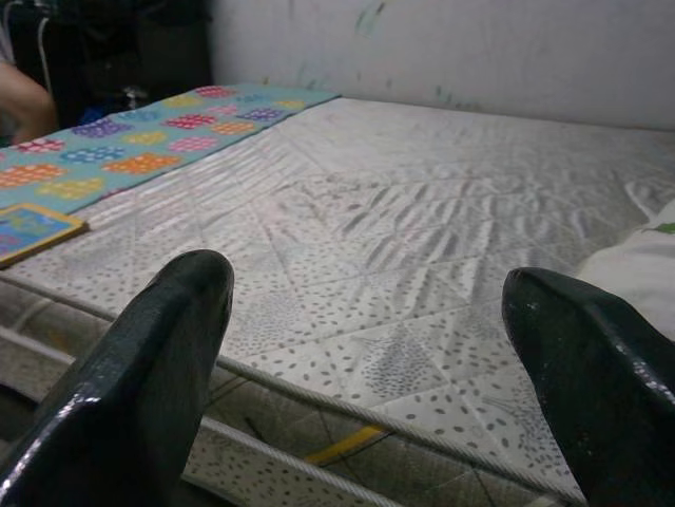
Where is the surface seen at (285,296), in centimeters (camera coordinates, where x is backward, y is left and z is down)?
(-54.9, 6.7, 5.6)

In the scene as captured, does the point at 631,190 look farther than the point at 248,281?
Yes

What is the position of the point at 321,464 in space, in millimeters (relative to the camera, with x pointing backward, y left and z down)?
(-406, 16, 201)

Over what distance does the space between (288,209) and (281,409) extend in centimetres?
42.5

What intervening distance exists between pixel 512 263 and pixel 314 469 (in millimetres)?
404

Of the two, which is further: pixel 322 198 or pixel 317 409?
pixel 322 198

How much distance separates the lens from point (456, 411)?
0.398 meters

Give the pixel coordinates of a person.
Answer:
[23, 100]

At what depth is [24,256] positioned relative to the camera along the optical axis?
62.9cm

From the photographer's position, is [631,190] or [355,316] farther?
[631,190]

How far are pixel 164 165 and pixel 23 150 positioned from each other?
0.385 m

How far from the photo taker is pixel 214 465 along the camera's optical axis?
49.1 cm

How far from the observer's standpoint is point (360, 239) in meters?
0.684

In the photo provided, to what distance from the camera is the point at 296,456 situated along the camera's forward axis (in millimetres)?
417

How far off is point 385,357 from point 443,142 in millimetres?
869

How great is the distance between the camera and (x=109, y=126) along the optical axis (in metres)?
1.261

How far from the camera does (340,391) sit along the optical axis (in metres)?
0.418

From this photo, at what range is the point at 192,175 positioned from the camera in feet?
3.037
